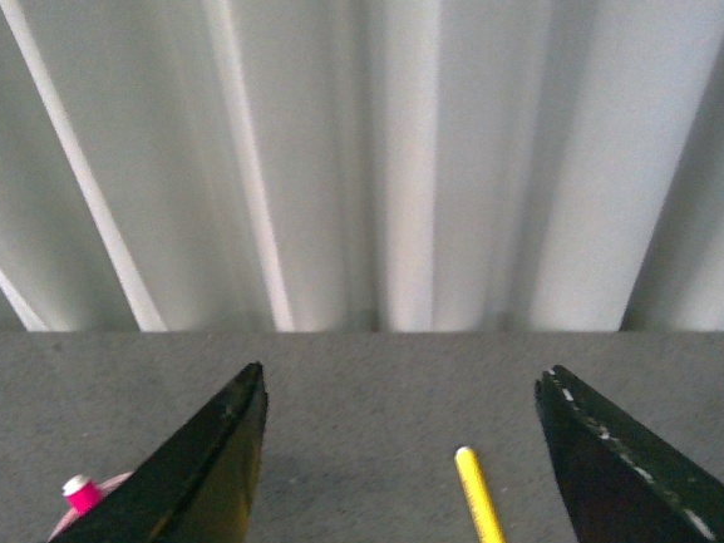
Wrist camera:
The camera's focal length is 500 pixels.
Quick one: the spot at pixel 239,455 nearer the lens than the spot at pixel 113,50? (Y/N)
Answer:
Y.
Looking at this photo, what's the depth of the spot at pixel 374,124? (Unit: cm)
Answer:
44.9 cm.
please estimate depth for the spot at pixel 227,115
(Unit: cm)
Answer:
42.6 cm.
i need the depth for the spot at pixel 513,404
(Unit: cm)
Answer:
48.8 cm.
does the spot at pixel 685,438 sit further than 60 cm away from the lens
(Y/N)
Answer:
N.
